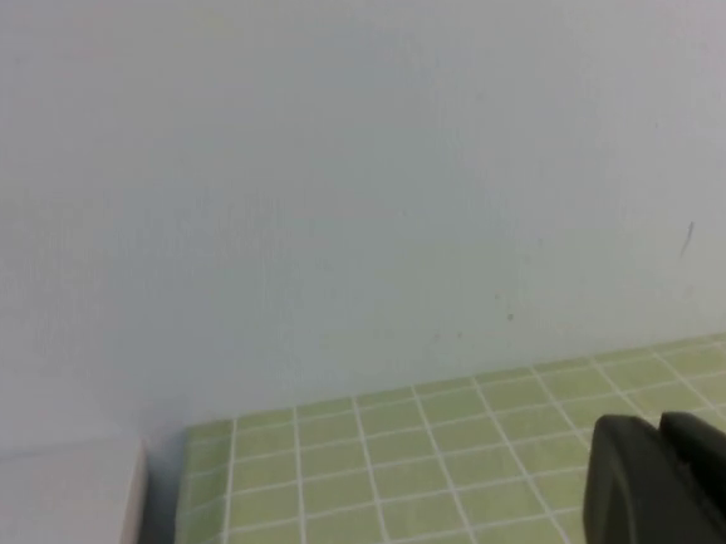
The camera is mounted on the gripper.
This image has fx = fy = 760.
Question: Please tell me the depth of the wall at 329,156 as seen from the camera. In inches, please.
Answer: roughly 22 in

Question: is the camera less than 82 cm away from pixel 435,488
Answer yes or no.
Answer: yes

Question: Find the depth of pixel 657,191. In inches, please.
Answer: roughly 24 in

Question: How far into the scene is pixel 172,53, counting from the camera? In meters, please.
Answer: roughly 0.53 m

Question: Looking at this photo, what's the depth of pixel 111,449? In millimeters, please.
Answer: roughly 628 mm

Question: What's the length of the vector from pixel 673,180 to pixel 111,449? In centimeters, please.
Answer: roughly 50 cm

